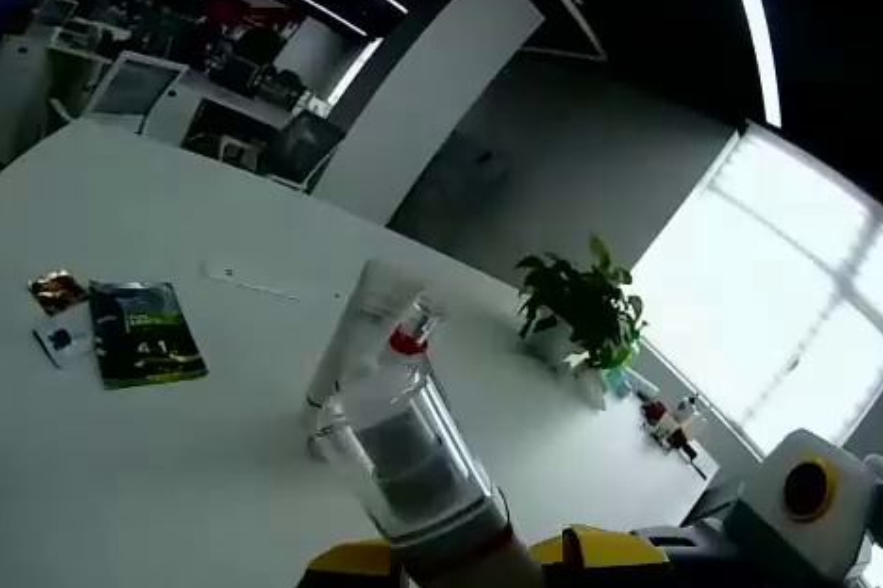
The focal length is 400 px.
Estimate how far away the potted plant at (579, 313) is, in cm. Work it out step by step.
True span ≈ 33.5 cm
Edges: (562, 259), (598, 371)
Apparent span = √((598 - 562)² + (371 - 259)²) = 118 px
Depth = focal length × true span / apparent span = 400 × 33.5 / 118 = 113.6 cm
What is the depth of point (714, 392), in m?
2.128
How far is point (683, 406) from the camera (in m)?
1.462
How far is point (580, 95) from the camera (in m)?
2.921
